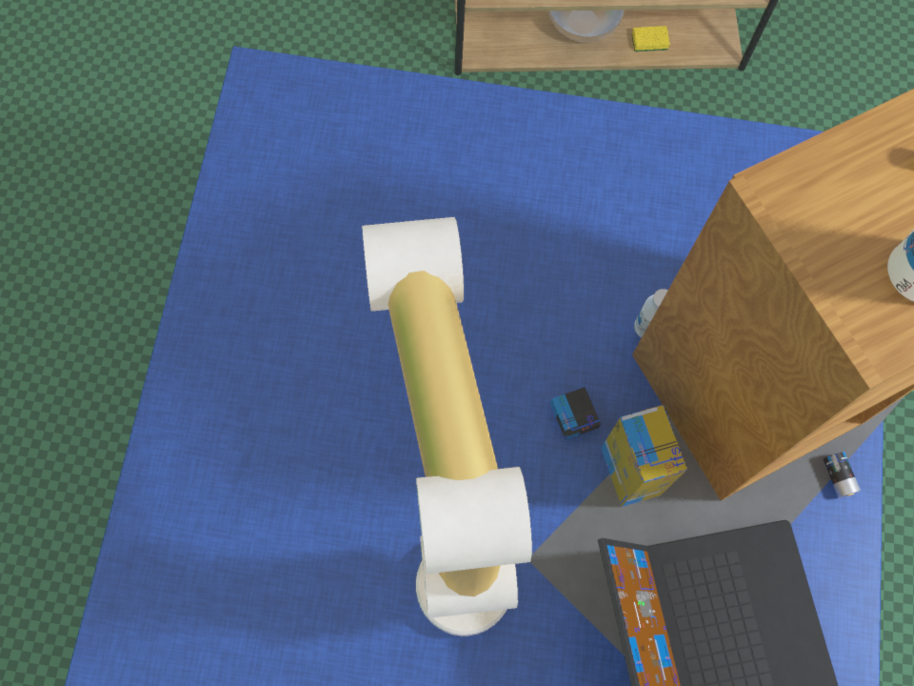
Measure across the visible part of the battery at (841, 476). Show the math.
Physical size ≈ 6.1 cm
Opposite edges: (833, 455), (849, 494)
Apparent size = √((849 - 833)² + (494 - 455)²) = 42 px
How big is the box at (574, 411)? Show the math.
Physical size ≈ 6.3 cm
Opposite edges: (567, 394), (583, 432)
Apparent size = √((583 - 567)² + (432 - 394)²) = 41 px
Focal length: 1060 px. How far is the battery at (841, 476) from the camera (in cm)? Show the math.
Distance = focal length · physical size / apparent size = 1060 · 6.1 / 42 = 154.0 cm
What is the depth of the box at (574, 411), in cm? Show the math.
Distance = focal length · physical size / apparent size = 1060 · 6.3 / 41 = 162.9 cm
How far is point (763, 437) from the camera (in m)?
1.324
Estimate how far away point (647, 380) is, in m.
1.625
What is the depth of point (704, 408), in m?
1.462
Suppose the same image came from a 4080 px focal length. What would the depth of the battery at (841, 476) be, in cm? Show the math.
Distance = focal length · physical size / apparent size = 4080 · 6.1 / 42 = 592.6 cm
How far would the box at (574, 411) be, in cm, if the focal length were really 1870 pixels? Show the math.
Distance = focal length · physical size / apparent size = 1870 · 6.3 / 41 = 287.3 cm
